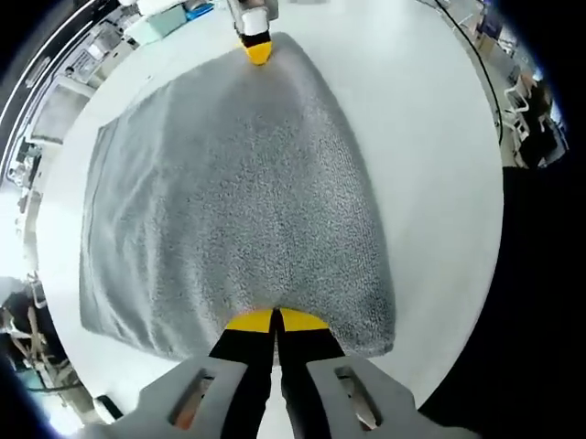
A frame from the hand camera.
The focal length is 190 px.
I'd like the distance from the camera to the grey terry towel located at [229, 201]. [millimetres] 135 mm
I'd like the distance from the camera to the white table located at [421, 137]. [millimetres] 130 mm
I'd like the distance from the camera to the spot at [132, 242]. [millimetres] 138 mm
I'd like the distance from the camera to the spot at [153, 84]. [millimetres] 219 mm
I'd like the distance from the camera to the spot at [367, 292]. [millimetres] 111 mm
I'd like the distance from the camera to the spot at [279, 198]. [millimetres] 132 mm
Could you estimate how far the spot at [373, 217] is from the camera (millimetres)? 125 mm
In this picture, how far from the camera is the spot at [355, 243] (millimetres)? 121 mm
